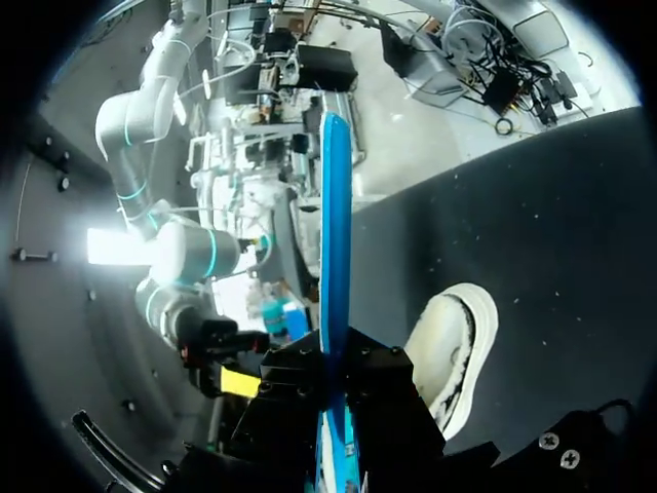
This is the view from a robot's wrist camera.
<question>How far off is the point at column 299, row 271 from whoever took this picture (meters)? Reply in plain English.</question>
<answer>Close to 1.33 m.</answer>
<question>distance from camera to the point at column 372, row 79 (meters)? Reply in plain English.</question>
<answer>1.35 m from the camera.</answer>
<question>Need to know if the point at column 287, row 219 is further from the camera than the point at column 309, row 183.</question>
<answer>No.</answer>
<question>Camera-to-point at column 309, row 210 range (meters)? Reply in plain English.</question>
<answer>Close to 1.41 m.</answer>
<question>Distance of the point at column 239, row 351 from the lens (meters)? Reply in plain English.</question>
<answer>0.23 m.</answer>
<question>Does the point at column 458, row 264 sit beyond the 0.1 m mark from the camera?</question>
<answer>Yes.</answer>
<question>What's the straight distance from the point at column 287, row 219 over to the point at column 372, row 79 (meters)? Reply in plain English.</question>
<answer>1.35 m</answer>
